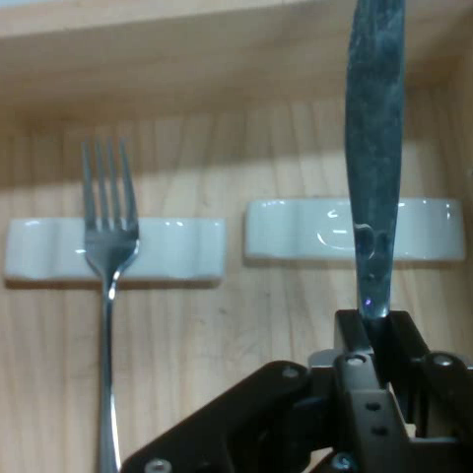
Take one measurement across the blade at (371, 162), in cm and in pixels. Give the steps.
Real size ≈ 1.5 cm
Edge pixels: (347, 162), (400, 163)
Size in pixels = √((400 - 347)² + (163 - 162)²) = 53 px
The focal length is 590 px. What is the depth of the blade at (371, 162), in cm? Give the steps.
Depth = focal length × real size / size in pixels = 590 × 1.5 / 53 = 16.7 cm
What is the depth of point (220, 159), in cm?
34.1
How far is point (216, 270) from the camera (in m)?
0.315
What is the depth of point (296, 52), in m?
0.307
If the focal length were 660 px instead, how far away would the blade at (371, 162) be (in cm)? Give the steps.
Depth = focal length × real size / size in pixels = 660 × 1.5 / 53 = 18.7 cm
